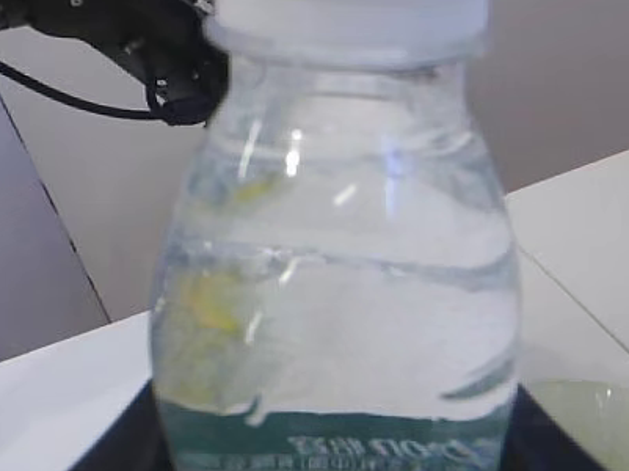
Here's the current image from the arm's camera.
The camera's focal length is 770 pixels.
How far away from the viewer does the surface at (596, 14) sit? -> Estimated at 53.3 in.
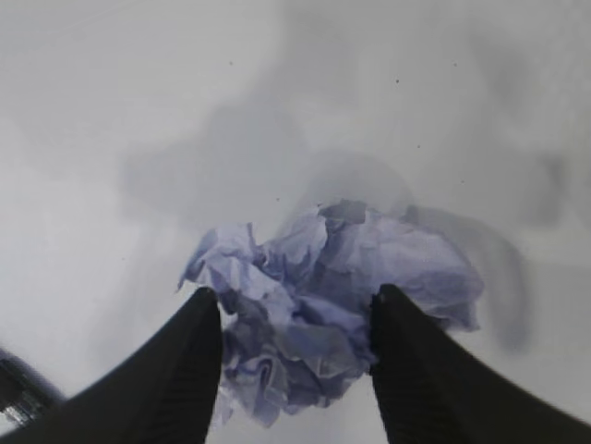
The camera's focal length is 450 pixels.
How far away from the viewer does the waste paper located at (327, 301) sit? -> Estimated at 4.5 in.
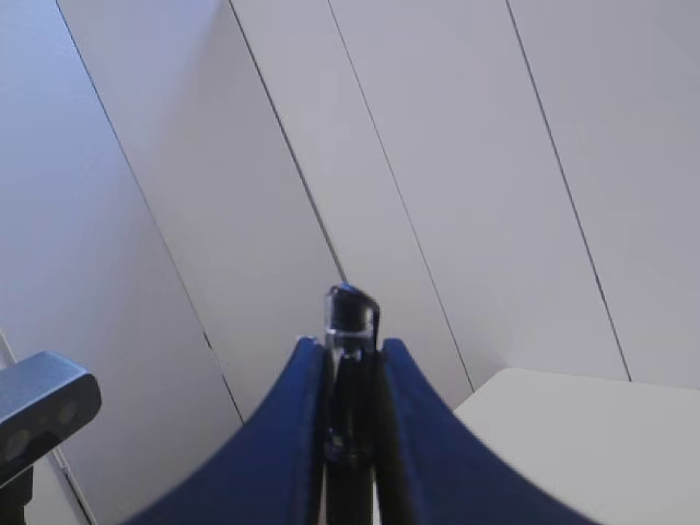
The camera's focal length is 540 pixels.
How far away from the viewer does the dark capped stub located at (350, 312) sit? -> Estimated at 4.1 in.
